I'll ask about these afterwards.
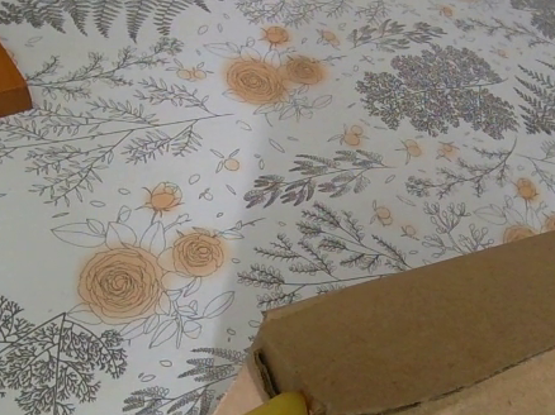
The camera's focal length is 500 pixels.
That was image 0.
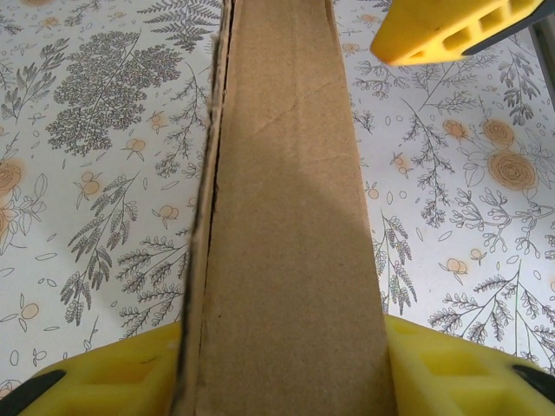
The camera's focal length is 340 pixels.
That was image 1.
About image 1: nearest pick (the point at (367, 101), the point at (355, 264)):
The point at (355, 264).
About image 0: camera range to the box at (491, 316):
11.7cm.
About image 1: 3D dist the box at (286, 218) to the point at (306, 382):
3.5cm.
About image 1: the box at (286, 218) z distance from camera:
7.9cm.
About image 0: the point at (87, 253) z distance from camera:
25.0cm.
